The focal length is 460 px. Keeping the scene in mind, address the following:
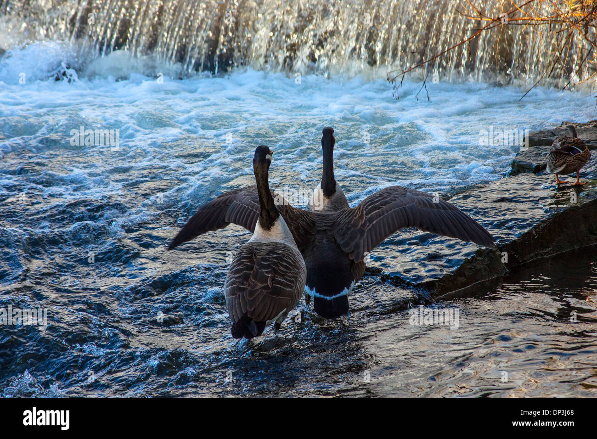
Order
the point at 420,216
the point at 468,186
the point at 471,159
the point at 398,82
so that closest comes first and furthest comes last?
the point at 420,216 → the point at 468,186 → the point at 471,159 → the point at 398,82

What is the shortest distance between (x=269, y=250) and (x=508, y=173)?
5.69 metres

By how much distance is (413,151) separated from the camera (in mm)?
10125

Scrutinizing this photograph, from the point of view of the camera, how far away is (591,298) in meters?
4.65

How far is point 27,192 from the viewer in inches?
312

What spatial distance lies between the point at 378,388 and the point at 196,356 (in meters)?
1.65

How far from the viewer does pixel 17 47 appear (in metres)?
17.0

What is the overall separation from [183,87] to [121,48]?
3.93 meters

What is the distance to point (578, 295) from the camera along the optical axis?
4.75 m

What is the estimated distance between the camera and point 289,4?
1777 centimetres

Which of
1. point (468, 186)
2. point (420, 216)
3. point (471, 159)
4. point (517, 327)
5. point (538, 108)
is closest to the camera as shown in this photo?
point (517, 327)

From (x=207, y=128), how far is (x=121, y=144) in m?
2.27

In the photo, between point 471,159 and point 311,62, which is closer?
point 471,159

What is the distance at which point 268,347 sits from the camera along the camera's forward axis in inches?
171

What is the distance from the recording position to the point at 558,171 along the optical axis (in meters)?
6.88

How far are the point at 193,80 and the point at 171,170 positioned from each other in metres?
8.72

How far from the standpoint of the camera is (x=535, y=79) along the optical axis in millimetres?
15086

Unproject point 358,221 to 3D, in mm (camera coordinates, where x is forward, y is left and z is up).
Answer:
(5113, -662, -23)

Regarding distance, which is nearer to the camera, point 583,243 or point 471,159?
point 583,243

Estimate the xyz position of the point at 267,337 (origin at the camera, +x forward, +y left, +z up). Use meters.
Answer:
(4.52, 0.31, -1.15)

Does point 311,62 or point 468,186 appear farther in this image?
point 311,62

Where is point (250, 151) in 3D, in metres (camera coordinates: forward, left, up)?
(10.40, 1.07, 1.53)

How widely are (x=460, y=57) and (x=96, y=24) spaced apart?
13.8m
